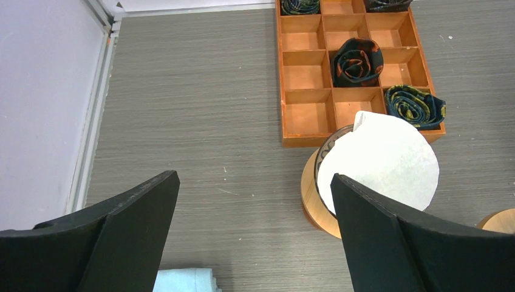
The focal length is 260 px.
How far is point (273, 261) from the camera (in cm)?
40.6
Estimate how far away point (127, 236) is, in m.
0.092
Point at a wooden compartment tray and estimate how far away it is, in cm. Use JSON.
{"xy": [282, 91], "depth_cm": 45.5}
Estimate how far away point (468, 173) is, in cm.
43.7
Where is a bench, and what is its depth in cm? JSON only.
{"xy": [182, 91], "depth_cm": 51.9}
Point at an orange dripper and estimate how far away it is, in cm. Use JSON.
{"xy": [311, 198], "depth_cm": 28.8}
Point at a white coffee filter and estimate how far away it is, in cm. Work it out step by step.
Position in the image: (382, 164)
Edge pixels: (314, 165), (436, 158)
Span in the image = √((436 - 314)² + (165 - 158)²) = 122 px
Actual span ≈ 10.9 cm
Distance from the camera = focal length × actual span / span in the image = 260 × 10.9 / 122 = 23.2 cm
